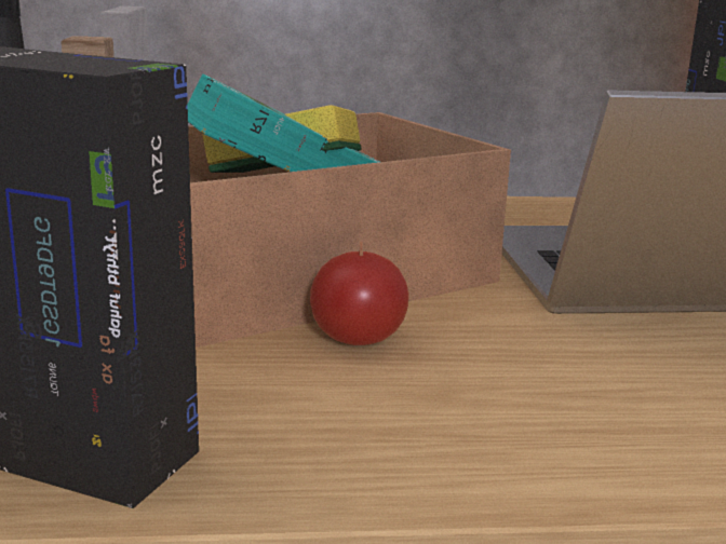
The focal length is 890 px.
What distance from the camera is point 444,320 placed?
70.6cm

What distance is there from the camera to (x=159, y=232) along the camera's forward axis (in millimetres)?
438

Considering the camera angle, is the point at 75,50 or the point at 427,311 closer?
the point at 427,311

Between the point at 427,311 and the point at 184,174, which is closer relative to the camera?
the point at 184,174

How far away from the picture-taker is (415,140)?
85.8cm

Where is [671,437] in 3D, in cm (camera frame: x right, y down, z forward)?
(18.9, 10.2, 54.0)

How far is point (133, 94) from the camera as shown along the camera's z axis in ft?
1.320

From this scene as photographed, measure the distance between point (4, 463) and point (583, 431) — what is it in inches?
13.13

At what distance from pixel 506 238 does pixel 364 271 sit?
0.294 metres

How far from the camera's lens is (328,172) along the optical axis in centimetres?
66.0

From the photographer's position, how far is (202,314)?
0.638 metres

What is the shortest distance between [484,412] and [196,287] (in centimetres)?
22.0

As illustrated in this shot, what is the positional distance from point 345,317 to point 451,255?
16.4 cm

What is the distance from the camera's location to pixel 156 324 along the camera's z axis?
0.448 metres

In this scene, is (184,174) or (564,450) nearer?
(184,174)

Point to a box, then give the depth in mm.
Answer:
[51, 266], 428 mm

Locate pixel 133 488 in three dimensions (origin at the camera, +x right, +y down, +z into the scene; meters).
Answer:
(-0.116, 0.109, 0.453)

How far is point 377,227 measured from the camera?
27.58 inches

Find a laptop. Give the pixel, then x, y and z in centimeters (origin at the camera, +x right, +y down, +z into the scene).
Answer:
[714,208], at (26.6, -4.8, 66.4)
